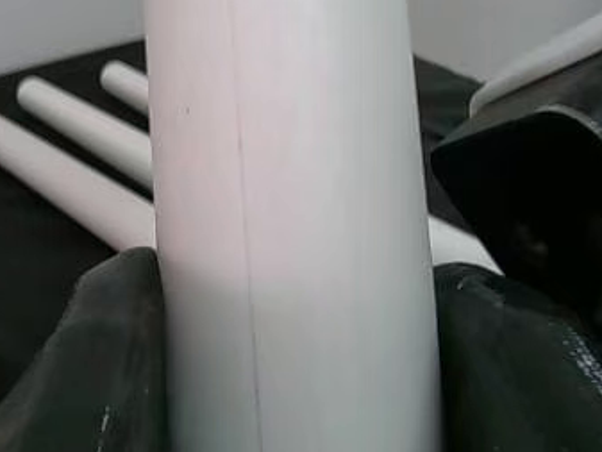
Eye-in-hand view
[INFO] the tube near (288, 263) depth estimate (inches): 3.0
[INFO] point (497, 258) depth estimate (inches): 4.4
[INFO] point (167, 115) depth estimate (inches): 3.3
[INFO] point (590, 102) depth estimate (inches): 3.6
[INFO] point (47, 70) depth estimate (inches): 22.6
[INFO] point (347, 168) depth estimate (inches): 3.1
